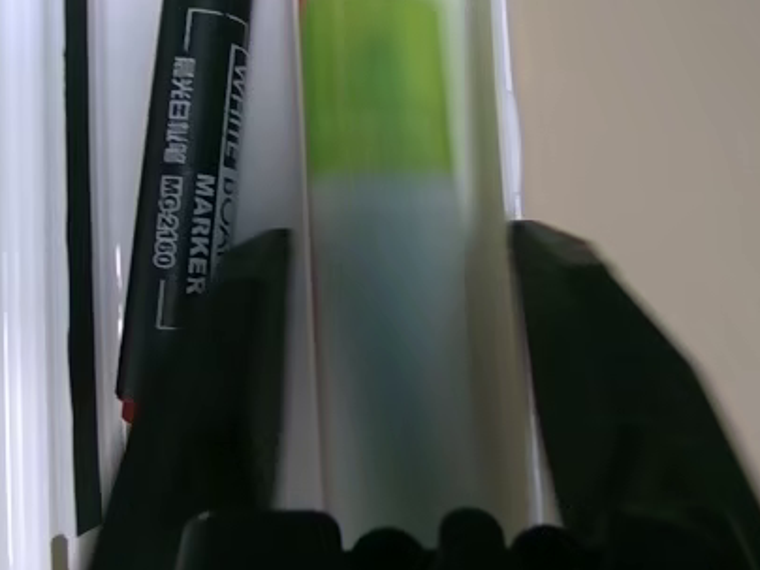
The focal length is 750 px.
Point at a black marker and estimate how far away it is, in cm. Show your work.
Location: (196, 113)
Edges: (151, 105), (240, 116)
Size in the image = √((240 - 151)² + (116 - 105)²) = 90 px
Real size ≈ 1.7 cm
Depth = focal length · real size / size in the image = 750 · 1.7 / 90 = 14.2 cm
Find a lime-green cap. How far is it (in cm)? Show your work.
Location: (375, 108)
Edges: (303, 79), (442, 75)
Size in the image = √((442 - 303)² + (79 - 75)²) = 139 px
Real size ≈ 2.6 cm
Depth = focal length · real size / size in the image = 750 · 2.6 / 139 = 14.0 cm
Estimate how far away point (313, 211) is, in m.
0.142
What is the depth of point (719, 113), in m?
0.144
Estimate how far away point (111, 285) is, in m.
0.146
